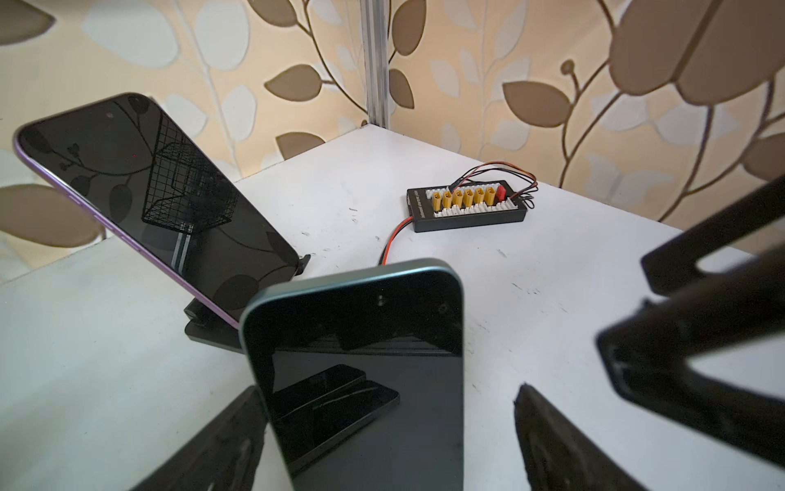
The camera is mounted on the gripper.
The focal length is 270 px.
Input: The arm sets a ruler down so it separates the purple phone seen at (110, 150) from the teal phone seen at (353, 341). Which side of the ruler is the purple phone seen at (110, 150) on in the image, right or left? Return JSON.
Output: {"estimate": "left"}
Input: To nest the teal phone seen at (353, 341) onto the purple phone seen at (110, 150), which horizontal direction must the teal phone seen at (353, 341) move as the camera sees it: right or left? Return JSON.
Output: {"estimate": "left"}
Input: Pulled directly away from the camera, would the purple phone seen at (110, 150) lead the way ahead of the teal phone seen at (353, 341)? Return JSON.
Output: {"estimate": "yes"}
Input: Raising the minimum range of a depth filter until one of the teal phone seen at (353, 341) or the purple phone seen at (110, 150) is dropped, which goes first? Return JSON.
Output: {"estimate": "the teal phone"}
